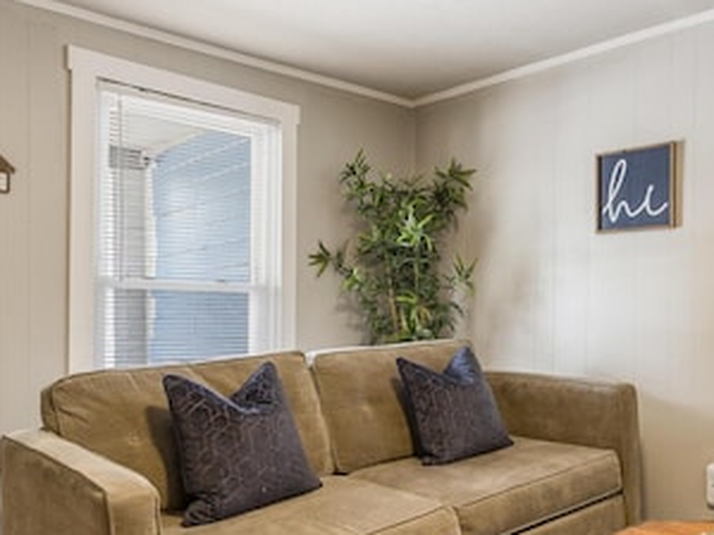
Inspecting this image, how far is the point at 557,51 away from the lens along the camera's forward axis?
334cm

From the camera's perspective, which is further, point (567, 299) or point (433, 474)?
point (567, 299)

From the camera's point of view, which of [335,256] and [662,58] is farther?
[335,256]

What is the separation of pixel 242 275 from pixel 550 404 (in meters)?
1.57

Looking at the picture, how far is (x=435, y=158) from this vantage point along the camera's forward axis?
158 inches

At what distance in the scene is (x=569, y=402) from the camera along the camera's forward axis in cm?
293

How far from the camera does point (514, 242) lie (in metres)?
3.56

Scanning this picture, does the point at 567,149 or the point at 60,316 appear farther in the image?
the point at 567,149

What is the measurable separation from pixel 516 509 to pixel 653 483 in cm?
104

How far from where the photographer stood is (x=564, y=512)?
8.02 feet

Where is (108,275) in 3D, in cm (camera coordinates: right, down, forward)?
(-103, 4, 304)

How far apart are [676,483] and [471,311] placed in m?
1.35

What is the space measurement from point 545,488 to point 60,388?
1.58 m

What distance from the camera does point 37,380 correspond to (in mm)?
2764

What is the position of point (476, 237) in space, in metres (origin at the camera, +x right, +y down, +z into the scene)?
(0.64, -0.15, 3.76)

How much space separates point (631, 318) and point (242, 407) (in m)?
1.81

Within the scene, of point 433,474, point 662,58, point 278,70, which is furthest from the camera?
point 278,70

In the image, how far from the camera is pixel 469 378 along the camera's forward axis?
280cm

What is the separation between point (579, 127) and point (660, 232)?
0.65 meters

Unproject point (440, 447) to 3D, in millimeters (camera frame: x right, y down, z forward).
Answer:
(317, 677, 2598)

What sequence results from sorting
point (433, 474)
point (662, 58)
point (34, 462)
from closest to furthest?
point (34, 462) < point (433, 474) < point (662, 58)

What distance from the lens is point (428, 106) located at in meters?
4.08

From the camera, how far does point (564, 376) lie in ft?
10.3
